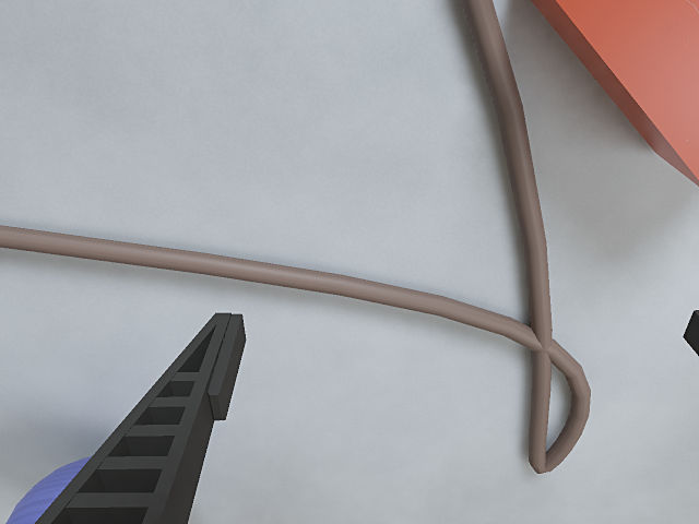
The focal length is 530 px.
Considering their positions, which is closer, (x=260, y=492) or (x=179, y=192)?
(x=179, y=192)

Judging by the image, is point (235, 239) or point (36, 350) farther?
point (36, 350)

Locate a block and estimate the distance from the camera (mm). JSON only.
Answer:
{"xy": [641, 66], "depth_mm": 112}

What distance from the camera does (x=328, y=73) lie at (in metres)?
0.141

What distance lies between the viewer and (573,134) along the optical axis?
15.0cm

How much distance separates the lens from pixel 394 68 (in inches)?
5.50

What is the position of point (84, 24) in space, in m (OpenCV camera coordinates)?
(-0.067, -0.060, 0.134)

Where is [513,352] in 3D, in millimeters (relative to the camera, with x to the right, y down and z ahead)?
(61, 33, 195)

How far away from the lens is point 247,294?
181mm

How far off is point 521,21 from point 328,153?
0.061 meters

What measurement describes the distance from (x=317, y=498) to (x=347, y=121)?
0.179 metres

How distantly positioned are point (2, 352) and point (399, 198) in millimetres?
157

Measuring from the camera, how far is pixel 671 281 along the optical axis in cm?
17.7

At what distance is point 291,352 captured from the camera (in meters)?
0.195

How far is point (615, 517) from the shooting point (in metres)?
0.253

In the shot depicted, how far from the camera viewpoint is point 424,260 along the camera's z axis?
6.81 inches
